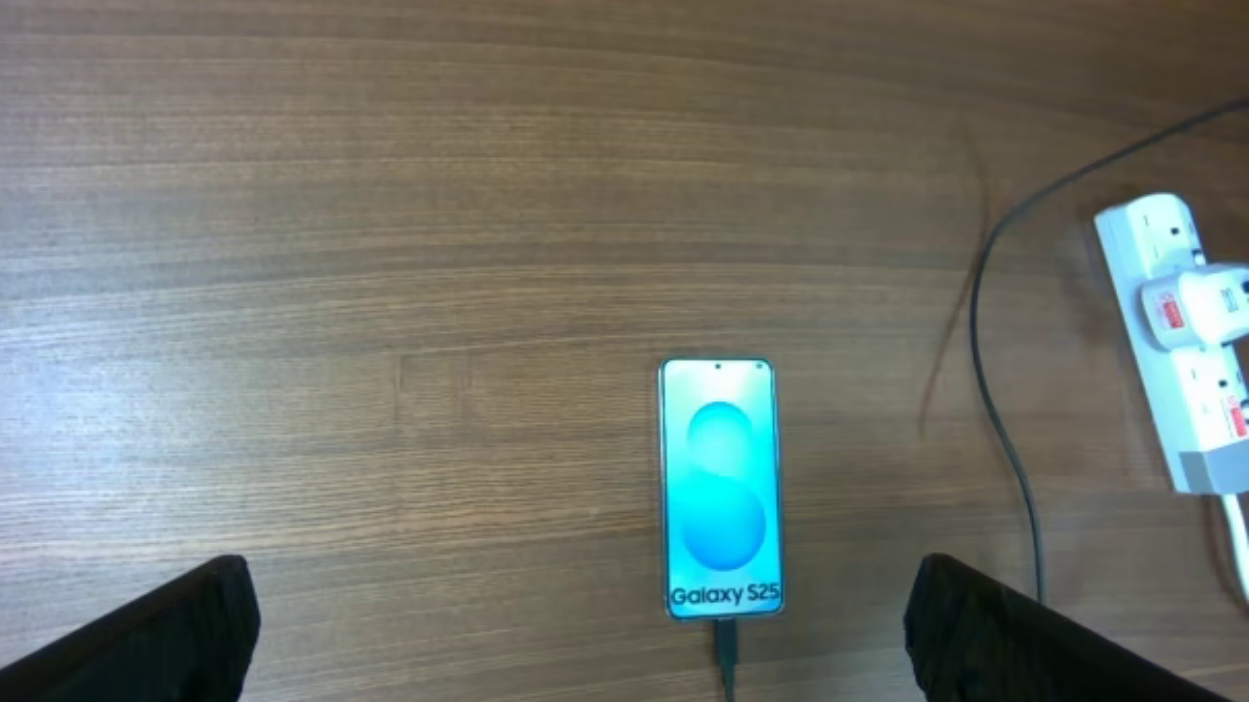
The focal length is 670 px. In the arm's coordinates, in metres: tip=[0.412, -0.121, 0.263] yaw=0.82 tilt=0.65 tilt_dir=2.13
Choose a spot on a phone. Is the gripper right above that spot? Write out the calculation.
Phone: pixel (721, 516)
Going straight down, the gripper lands at: (482, 500)
Error right in the image ≈ 0.135 m
Error up in the image ≈ -0.008 m
Image right, in the arm's axes = (cos(yaw), sin(yaw)) = (cos(0.82), sin(0.82)) = (0.682, 0.731)
Image up, in the arm's axes = (-sin(yaw), cos(yaw)) = (-0.731, 0.682)
Move = error right × image right + error up × image up = 0.135 × (0.682, 0.731) + (-0.008) × (-0.731, 0.682) = (0.098, 0.093) m
Goal = tip + move = (0.412, -0.121) + (0.098, 0.093) = (0.510, -0.028) m
Length of the move = √(0.098² + 0.093²) = 0.135 m
Lined up (within 0.02 m)? 0.135 ≥ 0.02, so no
